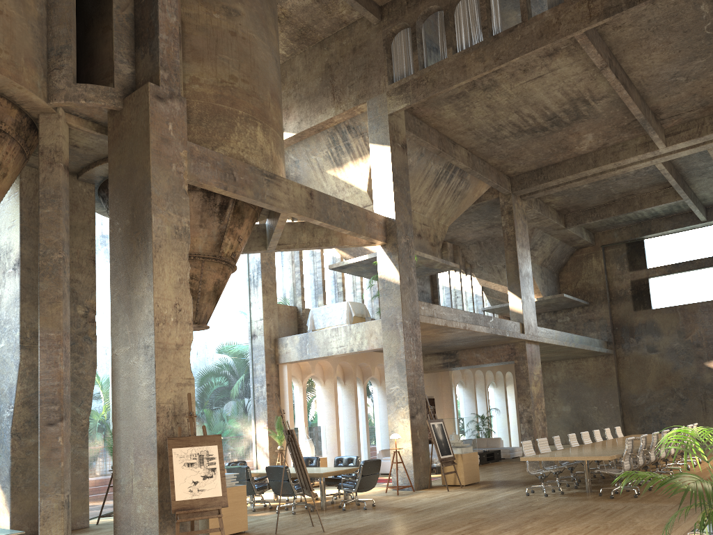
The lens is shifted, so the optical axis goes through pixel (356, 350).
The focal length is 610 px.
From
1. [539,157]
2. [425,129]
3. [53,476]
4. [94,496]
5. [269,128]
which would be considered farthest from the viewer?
[94,496]

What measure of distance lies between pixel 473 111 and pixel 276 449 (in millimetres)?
10313

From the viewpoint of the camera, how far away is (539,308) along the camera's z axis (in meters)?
27.7

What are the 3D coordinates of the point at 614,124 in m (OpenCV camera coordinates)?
(7.18, -6.28, 17.03)

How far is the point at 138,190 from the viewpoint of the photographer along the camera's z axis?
28.1 feet

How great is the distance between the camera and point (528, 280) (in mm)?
20562

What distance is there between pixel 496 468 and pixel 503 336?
3890 mm

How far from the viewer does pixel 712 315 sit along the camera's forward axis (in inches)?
978

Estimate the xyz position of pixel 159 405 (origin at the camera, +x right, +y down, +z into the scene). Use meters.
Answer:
(-2.60, 0.72, 8.06)

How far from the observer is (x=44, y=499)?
8.30m

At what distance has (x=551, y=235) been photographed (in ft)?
83.7

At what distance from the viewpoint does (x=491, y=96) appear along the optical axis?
1512 centimetres

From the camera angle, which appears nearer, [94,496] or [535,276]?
[535,276]

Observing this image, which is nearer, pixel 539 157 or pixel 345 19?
pixel 345 19

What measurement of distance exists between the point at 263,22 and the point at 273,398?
913 centimetres

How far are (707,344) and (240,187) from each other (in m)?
21.7

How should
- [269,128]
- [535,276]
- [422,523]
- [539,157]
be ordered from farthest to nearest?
[535,276], [539,157], [269,128], [422,523]

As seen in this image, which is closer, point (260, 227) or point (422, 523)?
point (422, 523)

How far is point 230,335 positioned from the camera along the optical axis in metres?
60.3

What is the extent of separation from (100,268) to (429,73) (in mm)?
39844

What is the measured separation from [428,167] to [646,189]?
9641mm

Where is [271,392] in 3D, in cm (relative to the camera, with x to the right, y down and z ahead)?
(-234, 116, 1675)

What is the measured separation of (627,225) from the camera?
87.4 feet
